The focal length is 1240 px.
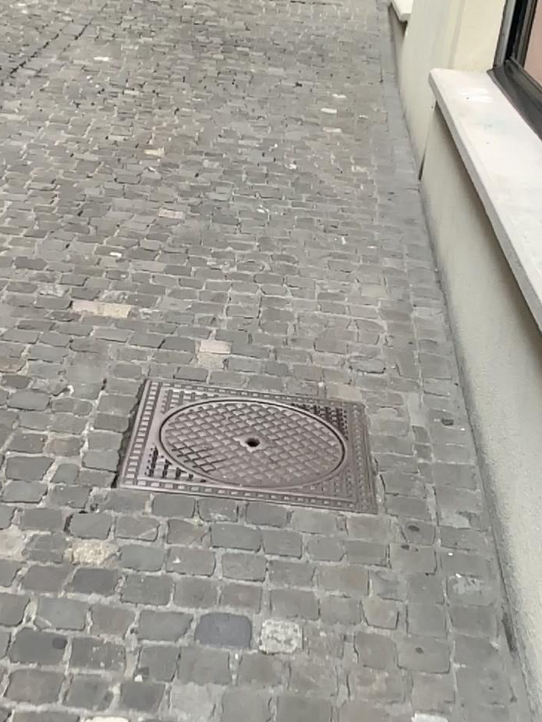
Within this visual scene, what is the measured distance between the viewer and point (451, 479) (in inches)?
118

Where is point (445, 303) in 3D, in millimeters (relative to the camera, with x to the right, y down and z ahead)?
(554, -182, 3938)

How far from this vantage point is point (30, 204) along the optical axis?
4.54 metres

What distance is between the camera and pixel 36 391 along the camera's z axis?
318 centimetres

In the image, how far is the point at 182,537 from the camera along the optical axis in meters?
2.64

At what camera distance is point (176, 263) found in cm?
418

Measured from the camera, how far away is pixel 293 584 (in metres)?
2.52

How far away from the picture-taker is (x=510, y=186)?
10.3 ft

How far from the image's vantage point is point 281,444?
308 cm

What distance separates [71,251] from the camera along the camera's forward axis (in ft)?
13.6
